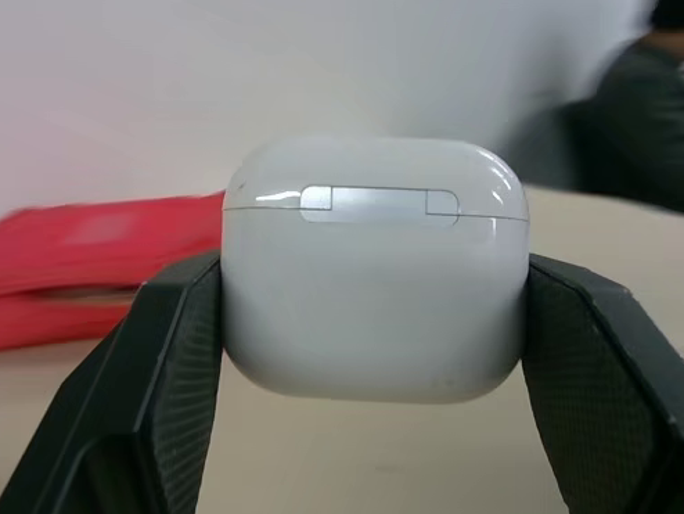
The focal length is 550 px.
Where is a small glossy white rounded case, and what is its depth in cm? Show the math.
Pixel: (375, 257)
Opposite edges: (222, 270), (526, 270)
Size in the image = 526 − 222 = 304 px
Actual size ≈ 5.1 cm
Depth = focal length × actual size ÷ size in the image = 550 × 5.1 ÷ 304 = 9.2 cm
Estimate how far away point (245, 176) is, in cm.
9.3
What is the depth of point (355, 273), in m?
0.09
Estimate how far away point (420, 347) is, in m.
0.09
